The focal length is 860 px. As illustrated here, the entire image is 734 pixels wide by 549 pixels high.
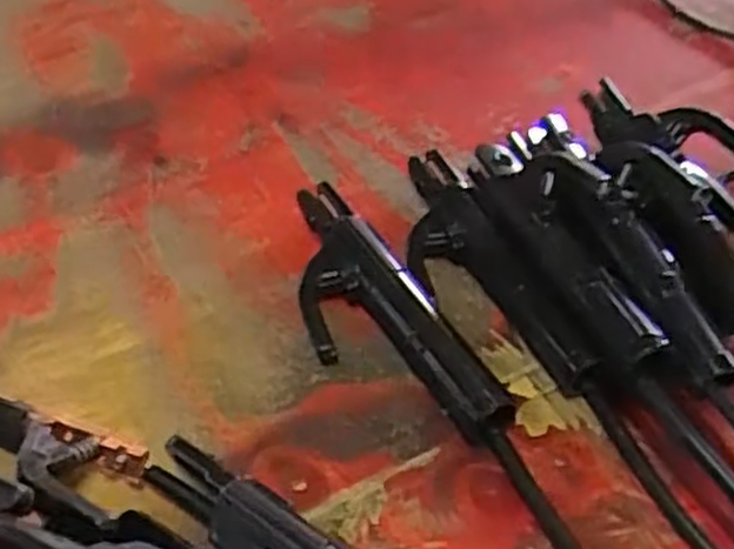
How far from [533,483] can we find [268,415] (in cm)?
13.7

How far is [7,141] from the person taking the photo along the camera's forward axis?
59.0cm

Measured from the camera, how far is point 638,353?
1.369 feet

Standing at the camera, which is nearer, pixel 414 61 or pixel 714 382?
pixel 714 382

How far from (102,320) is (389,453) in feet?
0.584

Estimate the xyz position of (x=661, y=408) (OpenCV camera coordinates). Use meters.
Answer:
(0.149, 0.068, 0.431)

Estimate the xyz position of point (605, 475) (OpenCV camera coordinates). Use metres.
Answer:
(0.118, 0.100, 0.422)

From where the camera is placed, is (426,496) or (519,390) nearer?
(426,496)

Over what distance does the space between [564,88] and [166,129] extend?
0.317 metres

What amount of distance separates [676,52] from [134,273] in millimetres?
486

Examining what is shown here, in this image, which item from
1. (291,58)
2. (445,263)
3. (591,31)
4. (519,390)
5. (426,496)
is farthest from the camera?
(591,31)

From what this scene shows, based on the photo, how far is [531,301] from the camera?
48.2 centimetres

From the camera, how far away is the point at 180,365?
459 millimetres

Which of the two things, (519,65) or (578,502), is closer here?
(578,502)

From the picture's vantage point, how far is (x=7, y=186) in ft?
1.833

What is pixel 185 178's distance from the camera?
22.43 inches

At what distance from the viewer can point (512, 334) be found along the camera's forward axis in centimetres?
47.9

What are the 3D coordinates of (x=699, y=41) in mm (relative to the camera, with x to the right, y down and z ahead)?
(279, -195, 729)

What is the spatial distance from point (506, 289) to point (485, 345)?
3.5cm

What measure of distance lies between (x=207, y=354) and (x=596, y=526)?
0.219 metres

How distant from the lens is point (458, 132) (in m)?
0.617

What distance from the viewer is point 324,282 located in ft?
1.593

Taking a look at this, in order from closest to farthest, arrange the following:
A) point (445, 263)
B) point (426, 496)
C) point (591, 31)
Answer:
point (426, 496), point (445, 263), point (591, 31)
